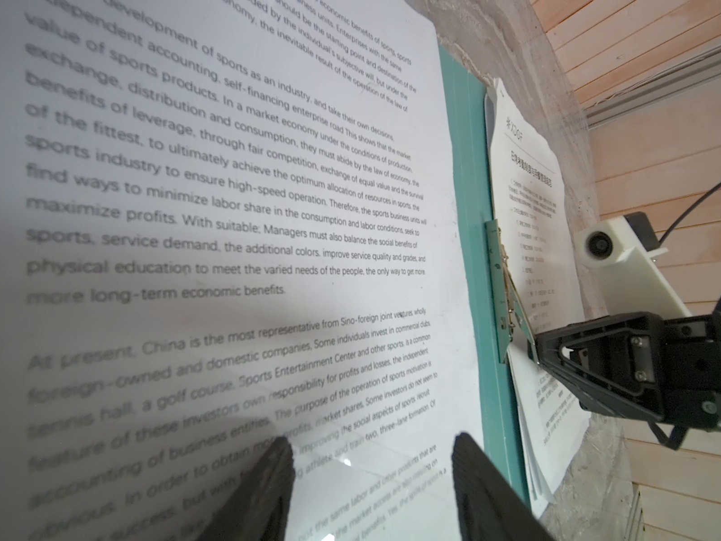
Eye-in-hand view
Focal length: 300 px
> How far into the scene is pixel (231, 147), counting from the camera in m?
approx. 0.100 m
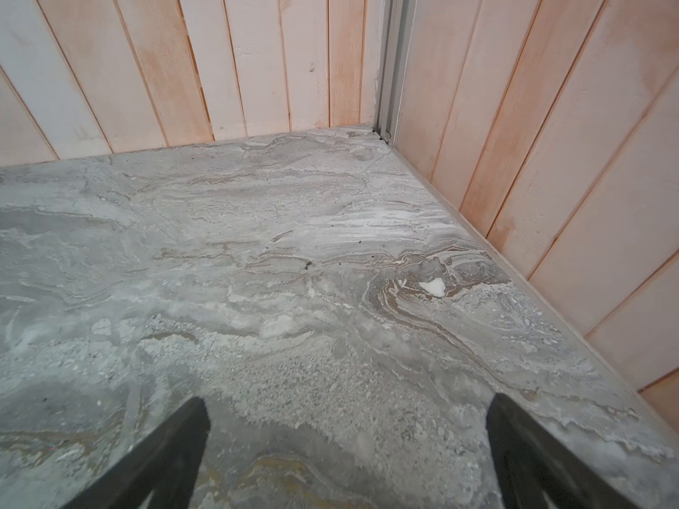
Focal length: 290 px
> How far into the scene is pixel (570, 238), counting from the camera in m?
approx. 0.252 m
